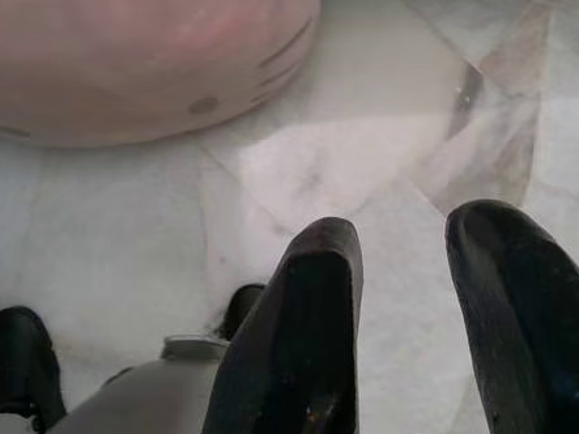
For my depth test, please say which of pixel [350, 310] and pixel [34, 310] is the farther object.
pixel [34, 310]

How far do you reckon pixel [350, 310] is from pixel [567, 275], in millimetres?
29 mm

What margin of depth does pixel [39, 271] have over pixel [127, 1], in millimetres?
284 mm

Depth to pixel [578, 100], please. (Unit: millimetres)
643 mm

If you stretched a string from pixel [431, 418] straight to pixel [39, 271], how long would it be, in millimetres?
508 mm

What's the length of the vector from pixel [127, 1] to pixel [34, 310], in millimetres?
435 mm

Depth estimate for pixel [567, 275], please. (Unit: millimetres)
66 mm

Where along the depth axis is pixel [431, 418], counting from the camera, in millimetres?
627 mm

